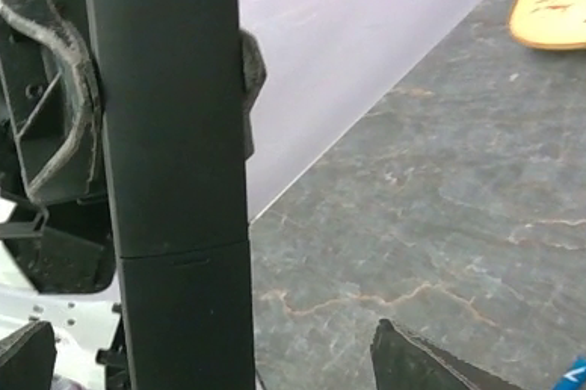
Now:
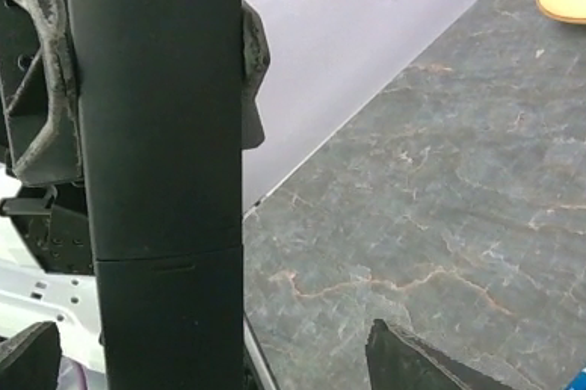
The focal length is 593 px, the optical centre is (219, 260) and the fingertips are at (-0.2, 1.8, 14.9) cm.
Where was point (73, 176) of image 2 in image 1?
[80, 192]
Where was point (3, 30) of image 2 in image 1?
[10, 63]
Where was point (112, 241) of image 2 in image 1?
[134, 239]
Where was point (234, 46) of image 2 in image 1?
[235, 63]
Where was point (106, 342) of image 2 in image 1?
[128, 334]
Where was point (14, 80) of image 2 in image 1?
[23, 107]
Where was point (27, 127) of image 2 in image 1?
[37, 149]
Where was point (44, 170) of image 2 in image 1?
[56, 187]
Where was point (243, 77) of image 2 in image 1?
[244, 91]
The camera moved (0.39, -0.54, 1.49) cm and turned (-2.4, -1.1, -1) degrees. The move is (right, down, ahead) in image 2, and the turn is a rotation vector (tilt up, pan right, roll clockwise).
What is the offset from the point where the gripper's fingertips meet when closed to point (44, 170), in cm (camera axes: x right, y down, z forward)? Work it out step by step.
Same point in image 1: (56, 187)
Lens distortion: small
Corrected for the turn = (56, 187) rotated by (2.4, 1.1, 1) degrees = (69, 159)
Shift in x = 69 − 44 = 25 px
Pixels from centre = 69 − 219 = -150 px
Depth = (focal length × move right − pixels from centre × move ahead) ÷ shift = (593 × 0.39 − (-150) × 1.49) ÷ 25 = (231.27 − (-223.5)) ÷ 25 = 454.77 ÷ 25 = 18.2 cm
Right of the camera = (x − centre x) × depth ÷ focal length = (44 − 219) × 18.2 ÷ 593 = -5.4 cm
Down from the camera = (y − centre y) × depth ÷ focal length = (170 − 260) × 18.2 ÷ 593 = -2.8 cm
From the fingertips = (right, down, depth) − fingertips = (-5.4, -2.8, 18.2) − (-0.2, 1.8, 14.9) = (-5.2, -4.6, 3.3) cm
Between the fingers? no
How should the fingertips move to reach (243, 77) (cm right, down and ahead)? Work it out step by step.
Same point in image 1: (244, 91)
Lens distortion: too large to triangulate
Estimated depth ≈ 13.7 cm
Right of the camera = (x − centre x) × depth ÷ focal length = (243 − 219) × 13.7 ÷ 593 = 0.6 cm
Down from the camera = (y − centre y) × depth ÷ focal length = (77 − 260) × 13.7 ÷ 593 = -4.2 cm
From the fingertips = (right, down, depth) − fingertips = (0.6, -4.2, 13.7) − (-0.2, 1.8, 14.9) = (0.8, -6.0, -1.2) cm
Between the fingers? no
